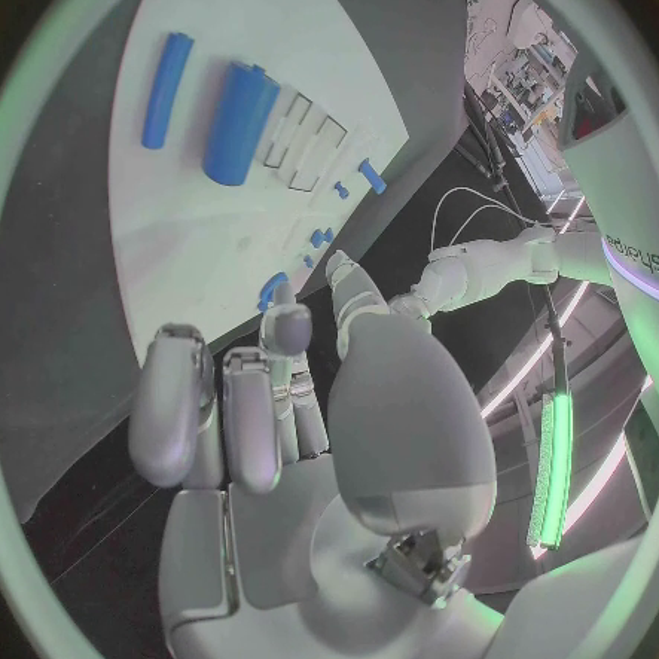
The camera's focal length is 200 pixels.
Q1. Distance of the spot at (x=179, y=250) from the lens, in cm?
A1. approximately 14.6 centimeters

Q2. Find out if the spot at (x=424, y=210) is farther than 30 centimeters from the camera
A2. yes

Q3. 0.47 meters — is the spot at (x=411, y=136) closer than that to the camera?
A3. yes

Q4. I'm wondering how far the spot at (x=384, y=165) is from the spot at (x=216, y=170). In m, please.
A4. approximately 0.326 meters

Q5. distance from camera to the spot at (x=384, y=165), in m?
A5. approximately 0.322 meters

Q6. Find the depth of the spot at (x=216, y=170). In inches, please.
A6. approximately 3.9 inches

